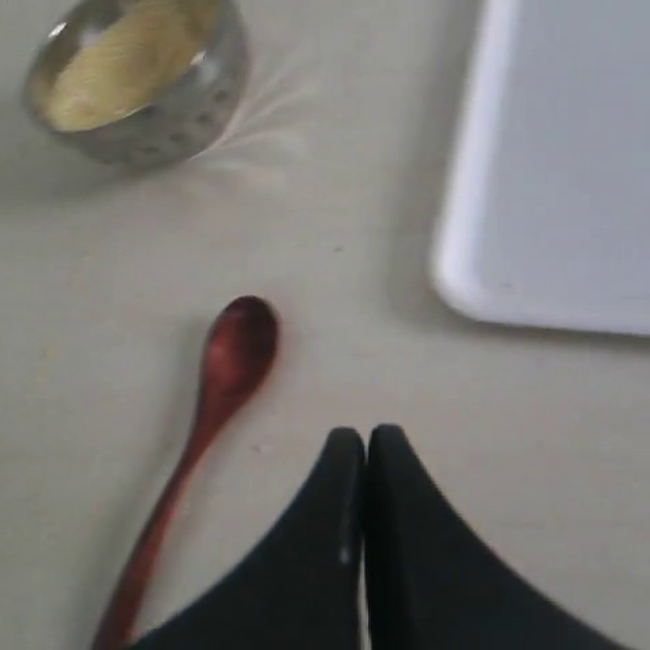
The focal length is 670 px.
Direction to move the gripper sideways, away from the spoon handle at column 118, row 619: right.
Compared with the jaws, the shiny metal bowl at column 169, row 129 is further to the left in the image.
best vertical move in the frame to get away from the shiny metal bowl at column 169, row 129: down
